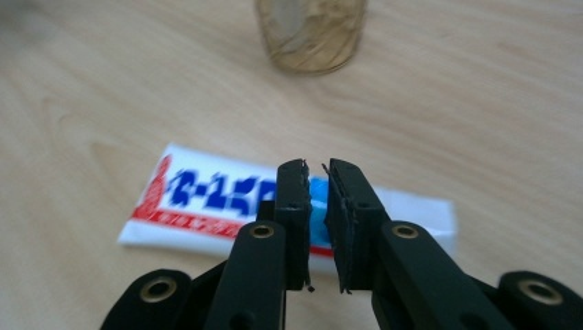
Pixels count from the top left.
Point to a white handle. White handle not visible
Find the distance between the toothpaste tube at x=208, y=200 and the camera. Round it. 16 cm
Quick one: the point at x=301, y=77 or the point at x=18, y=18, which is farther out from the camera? The point at x=18, y=18
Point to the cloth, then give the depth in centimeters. Cloth not visible
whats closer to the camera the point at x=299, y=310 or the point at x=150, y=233 The point at x=299, y=310
